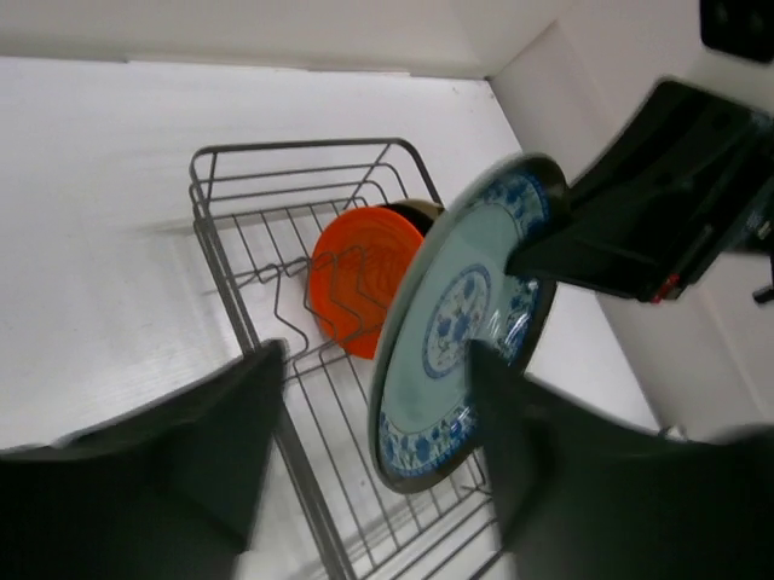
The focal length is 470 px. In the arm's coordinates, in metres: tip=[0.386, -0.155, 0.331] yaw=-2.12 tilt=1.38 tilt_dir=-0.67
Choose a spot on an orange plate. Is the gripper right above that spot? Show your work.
Orange plate: at (364, 253)
Where the gripper would land: (182, 460)
Offset right in the picture ≈ 0.120 m
Offset up in the picture ≈ 0.192 m
Picture right, in the arm's axes = (cos(yaw), sin(yaw)) = (cos(-2.12), sin(-2.12)) = (-0.522, -0.853)
Picture up, in the arm's axes = (-sin(yaw), cos(yaw)) = (0.853, -0.522)
Move = offset right × picture right + offset up × picture up = 0.120 × (-0.522, -0.853) + 0.192 × (0.853, -0.522) = (0.101, -0.203) m
Goal = tip + move = (0.386, -0.155) + (0.101, -0.203) = (0.487, -0.358) m
Distance to move = √(0.101² + (-0.203)²) = 0.227 m
Lined up (within 0.02 m)? 0.227 ≥ 0.02, so no
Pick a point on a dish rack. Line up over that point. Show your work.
Dish rack: at (264, 198)
Where the gripper would land: (182, 460)
Offset right in the picture ≈ 0.035 m
Offset up in the picture ≈ 0.275 m
Picture right, in the arm's axes = (cos(yaw), sin(yaw)) = (cos(-2.12), sin(-2.12)) = (-0.522, -0.853)
Picture up, in the arm's axes = (-sin(yaw), cos(yaw)) = (0.853, -0.522)
Move = offset right × picture right + offset up × picture up = 0.035 × (-0.522, -0.853) + 0.275 × (0.853, -0.522) = (0.216, -0.173) m
Goal = tip + move = (0.386, -0.155) + (0.216, -0.173) = (0.602, -0.328) m
Distance to move = √(0.216² + (-0.173)²) = 0.277 m
Already lined up (within 0.02 m)? 0.277 ≥ 0.02, so no
